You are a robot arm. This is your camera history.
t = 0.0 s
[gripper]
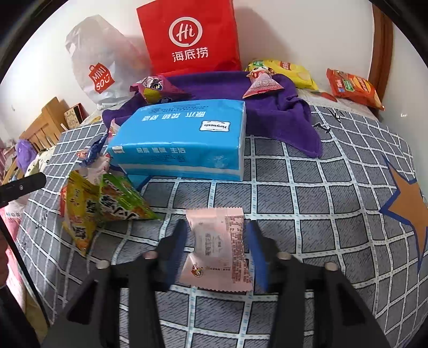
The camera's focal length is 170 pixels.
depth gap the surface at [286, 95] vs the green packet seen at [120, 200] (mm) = 108
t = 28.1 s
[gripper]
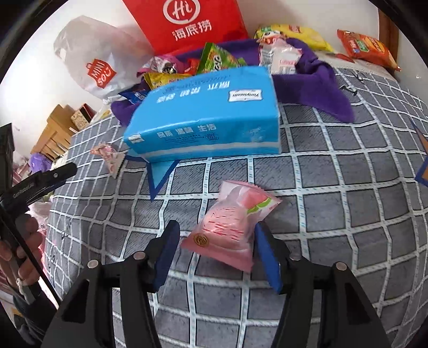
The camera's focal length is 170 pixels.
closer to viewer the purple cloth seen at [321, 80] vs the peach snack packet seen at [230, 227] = peach snack packet
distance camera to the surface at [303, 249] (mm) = 105
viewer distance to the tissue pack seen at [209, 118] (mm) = 120
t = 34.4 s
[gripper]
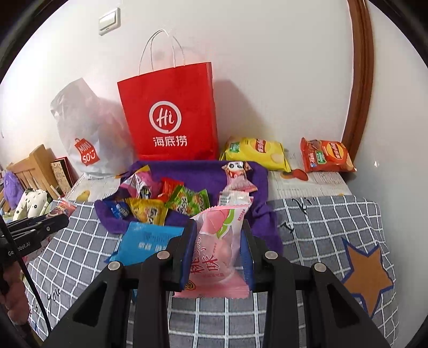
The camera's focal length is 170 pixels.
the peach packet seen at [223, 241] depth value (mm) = 103
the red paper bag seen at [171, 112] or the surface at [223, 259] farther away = red paper bag seen at [171, 112]
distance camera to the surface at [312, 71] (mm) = 345
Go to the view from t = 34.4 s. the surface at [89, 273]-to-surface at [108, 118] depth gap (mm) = 156
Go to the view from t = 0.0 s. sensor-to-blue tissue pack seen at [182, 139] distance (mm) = 144
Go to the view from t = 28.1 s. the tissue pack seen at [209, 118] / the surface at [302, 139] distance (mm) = 99
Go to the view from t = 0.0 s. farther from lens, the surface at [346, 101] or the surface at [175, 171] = surface at [346, 101]
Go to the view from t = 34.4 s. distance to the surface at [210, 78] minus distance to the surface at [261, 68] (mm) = -53
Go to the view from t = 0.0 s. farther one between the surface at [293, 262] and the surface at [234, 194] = surface at [234, 194]
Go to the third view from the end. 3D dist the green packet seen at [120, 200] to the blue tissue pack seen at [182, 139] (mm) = 81
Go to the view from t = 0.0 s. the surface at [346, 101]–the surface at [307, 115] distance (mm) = 254
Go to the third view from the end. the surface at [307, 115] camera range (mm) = 202
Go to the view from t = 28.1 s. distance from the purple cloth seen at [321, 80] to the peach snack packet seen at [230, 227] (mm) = 187
